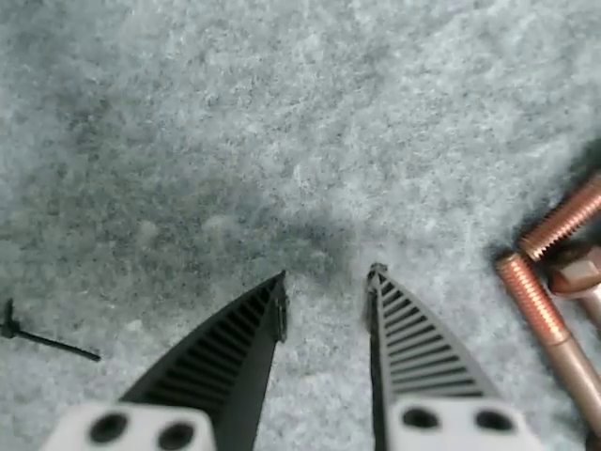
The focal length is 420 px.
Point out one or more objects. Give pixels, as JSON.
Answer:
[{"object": "thin black wire", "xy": [46, 340]}]

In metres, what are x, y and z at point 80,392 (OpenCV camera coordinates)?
(-0.075, 0.057, 0.144)

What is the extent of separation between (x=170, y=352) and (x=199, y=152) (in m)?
0.069

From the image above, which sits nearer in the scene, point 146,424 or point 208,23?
point 146,424

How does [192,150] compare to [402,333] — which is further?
[192,150]

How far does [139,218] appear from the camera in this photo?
0.142 m

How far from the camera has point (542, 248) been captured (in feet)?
0.421

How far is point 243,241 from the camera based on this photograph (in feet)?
0.458

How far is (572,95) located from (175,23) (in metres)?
0.129

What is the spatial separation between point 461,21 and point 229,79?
0.250ft

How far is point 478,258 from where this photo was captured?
135 millimetres

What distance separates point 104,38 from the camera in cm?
14.1

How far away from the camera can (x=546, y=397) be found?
0.135 metres

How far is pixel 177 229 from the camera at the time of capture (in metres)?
0.141

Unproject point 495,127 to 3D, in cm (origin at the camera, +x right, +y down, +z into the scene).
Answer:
(6.1, -3.1, 13.4)

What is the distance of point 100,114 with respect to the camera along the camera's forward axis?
0.465 feet

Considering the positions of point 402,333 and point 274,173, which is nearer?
point 402,333

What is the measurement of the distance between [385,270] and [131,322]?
8.6 cm
